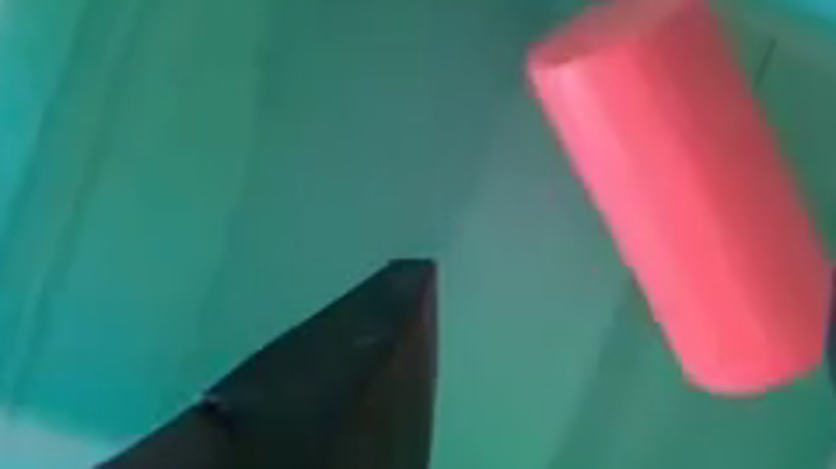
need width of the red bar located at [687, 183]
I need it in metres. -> 0.029 metres or so.
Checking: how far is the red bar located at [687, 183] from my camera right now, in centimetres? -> Somewhere near 16.9 centimetres.
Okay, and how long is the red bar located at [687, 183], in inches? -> Roughly 2.6 inches.
